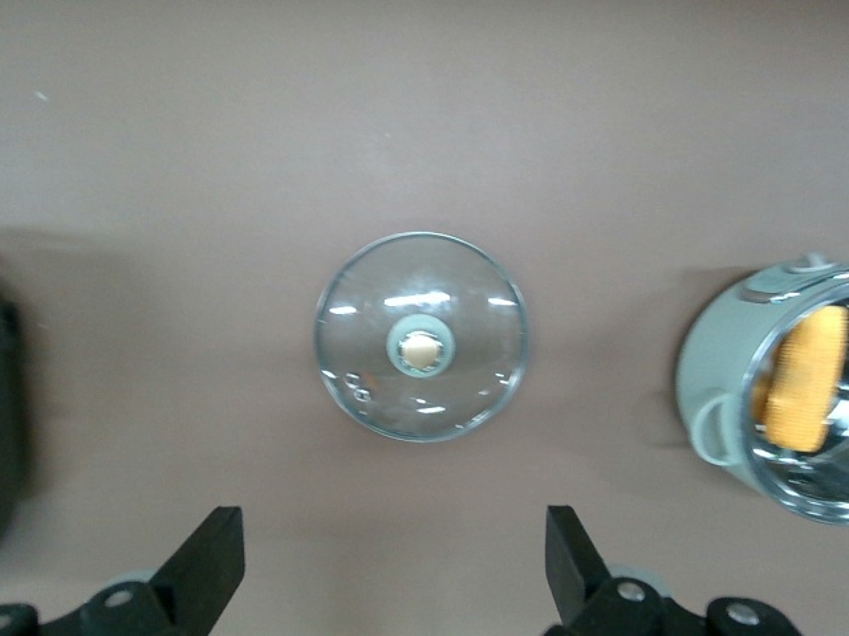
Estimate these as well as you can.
- Does the extended centerline of the gripper come within 3 centimetres of the lid?
- Yes.
- Is the pot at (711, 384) at a distance of less than 28 centimetres from the tips of the gripper fingers?
- No.
- How far forward along the tool axis does the lid sit relative to the gripper's fingertips? Say it as you would aloud.
- Thirty-nine centimetres.
